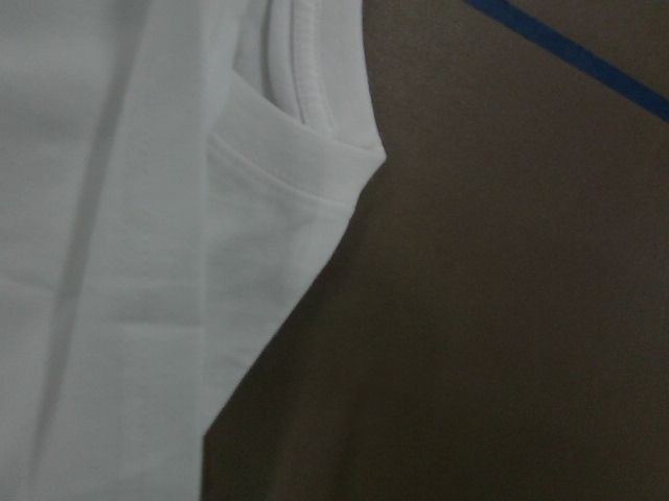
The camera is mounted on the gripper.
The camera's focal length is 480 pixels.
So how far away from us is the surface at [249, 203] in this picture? Roughly 15.7 cm
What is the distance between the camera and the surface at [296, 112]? Roughly 16.5 cm
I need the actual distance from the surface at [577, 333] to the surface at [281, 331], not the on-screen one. Roughly 13.0 cm
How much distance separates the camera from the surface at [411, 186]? Roughly 18.3 cm
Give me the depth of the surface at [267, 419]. Roughly 16.2 cm
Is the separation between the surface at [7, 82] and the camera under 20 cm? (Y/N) Y
